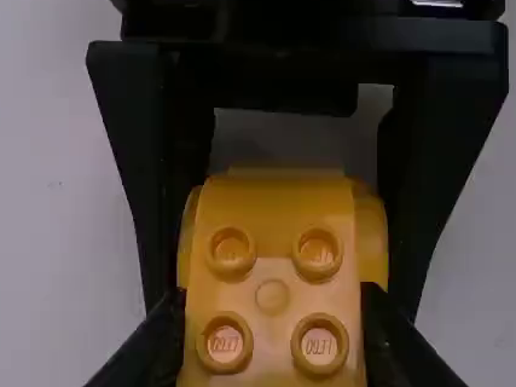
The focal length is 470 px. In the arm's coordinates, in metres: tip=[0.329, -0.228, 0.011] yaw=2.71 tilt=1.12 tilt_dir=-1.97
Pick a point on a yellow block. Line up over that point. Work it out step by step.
Yellow block: at (279, 246)
Spot straight below the gripper: (275, 312)
Error right in the picture ~ 0.002 m
Error up in the picture ~ 0.010 m
Picture right, in the arm's axes = (cos(yaw), sin(yaw)) = (cos(2.71), sin(2.71)) = (-0.908, 0.418)
Picture up, in the arm's axes = (-sin(yaw), cos(yaw)) = (-0.418, -0.908)
Move = error right * picture right + error up * picture up = 0.002 * (-0.908, 0.418) + 0.010 * (-0.418, -0.908) = (-0.006, -0.008) m
Target = tip + move = (0.329, -0.228) + (-0.006, -0.008) = (0.323, -0.236) m
Length of the move = sqrt((-0.006)**2 + (-0.008)**2) = 0.010 m
Lined up before the move (within 0.02 m)? 0.010 < 0.02, so yes
